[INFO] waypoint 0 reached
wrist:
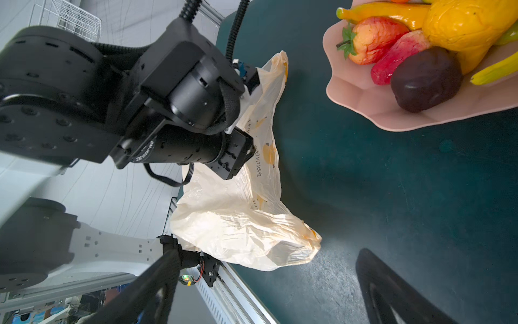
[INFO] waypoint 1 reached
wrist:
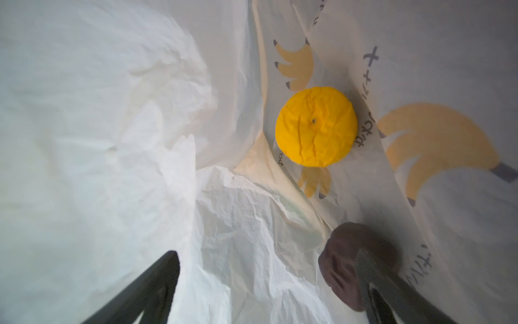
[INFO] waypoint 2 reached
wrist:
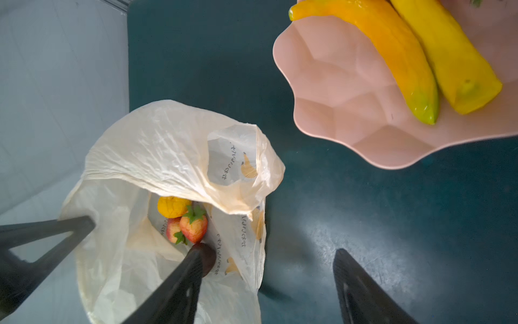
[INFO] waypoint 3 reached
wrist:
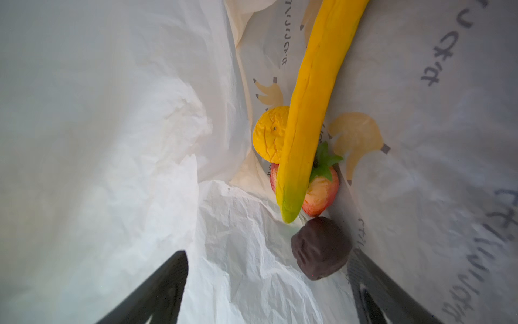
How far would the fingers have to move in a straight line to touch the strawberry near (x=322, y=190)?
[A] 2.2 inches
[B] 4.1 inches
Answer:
B
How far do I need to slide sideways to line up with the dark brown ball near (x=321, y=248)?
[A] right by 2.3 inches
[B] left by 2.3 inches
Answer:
A
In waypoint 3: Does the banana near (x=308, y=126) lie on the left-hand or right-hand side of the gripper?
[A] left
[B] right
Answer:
B
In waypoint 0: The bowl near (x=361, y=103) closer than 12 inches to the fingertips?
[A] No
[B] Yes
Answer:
B
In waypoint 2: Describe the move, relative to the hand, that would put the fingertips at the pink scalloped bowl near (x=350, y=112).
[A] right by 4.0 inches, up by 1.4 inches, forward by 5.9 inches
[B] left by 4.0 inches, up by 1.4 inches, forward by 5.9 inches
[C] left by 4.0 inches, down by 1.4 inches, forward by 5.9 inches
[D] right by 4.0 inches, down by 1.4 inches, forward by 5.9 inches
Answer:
A
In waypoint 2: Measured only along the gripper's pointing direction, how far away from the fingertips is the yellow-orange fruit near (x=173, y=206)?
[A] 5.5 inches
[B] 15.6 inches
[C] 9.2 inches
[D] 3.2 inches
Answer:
C
